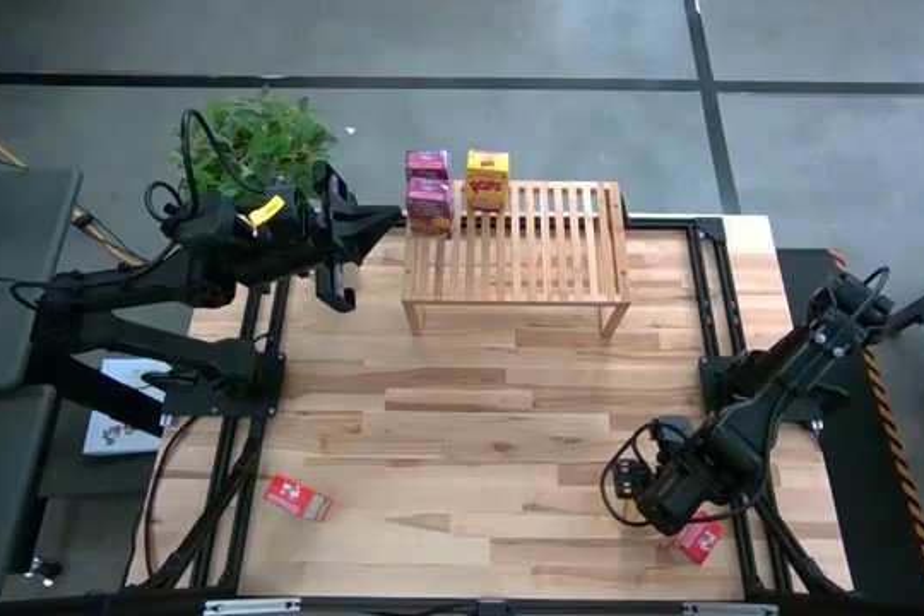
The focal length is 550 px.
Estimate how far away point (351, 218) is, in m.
0.612
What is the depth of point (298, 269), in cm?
62.3
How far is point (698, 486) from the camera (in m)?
0.642
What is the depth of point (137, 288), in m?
0.644
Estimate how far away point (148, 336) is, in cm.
80.4
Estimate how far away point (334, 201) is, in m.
0.606
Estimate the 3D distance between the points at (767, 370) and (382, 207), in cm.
65.4
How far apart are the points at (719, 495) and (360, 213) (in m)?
0.528
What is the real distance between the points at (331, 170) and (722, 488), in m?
0.595
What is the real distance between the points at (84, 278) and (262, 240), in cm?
24.2
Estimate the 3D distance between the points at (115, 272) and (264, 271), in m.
0.199
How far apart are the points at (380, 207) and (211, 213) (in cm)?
17.1
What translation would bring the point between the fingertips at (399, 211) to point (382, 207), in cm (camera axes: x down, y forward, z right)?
-0.4, -0.1, -1.9
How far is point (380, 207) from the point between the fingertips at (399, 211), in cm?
2.1
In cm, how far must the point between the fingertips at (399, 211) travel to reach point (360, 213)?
4.4
